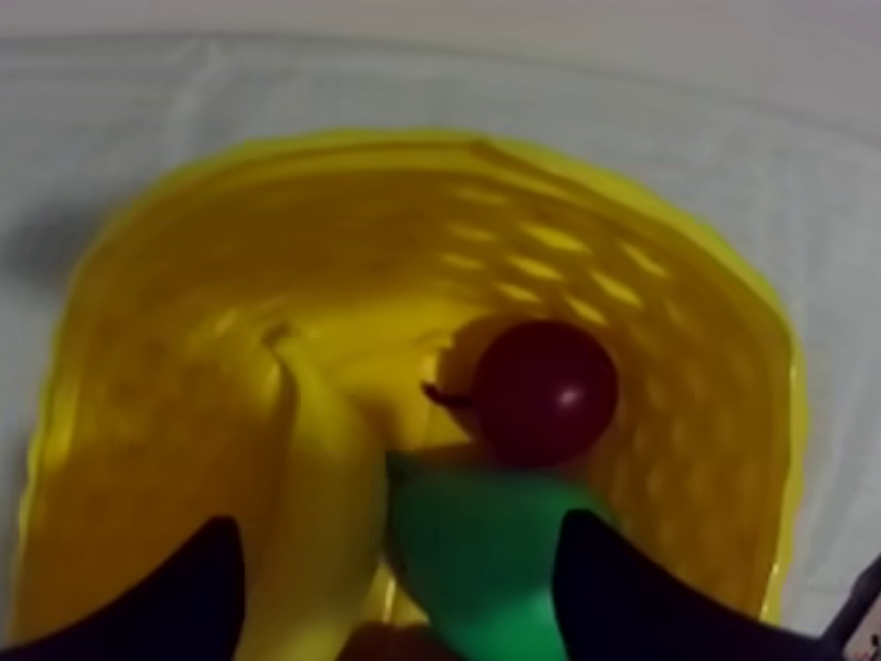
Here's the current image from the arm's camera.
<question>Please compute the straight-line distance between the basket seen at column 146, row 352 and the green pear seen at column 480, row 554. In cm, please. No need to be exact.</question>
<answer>roughly 12 centimetres</answer>
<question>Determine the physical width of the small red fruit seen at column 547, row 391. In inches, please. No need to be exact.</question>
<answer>roughly 2 inches</answer>
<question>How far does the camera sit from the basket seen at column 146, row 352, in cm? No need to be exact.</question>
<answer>roughly 20 centimetres</answer>
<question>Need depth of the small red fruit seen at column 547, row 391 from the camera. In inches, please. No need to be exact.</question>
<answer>roughly 9 inches</answer>
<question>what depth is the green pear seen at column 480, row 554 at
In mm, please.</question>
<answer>roughly 207 millimetres</answer>
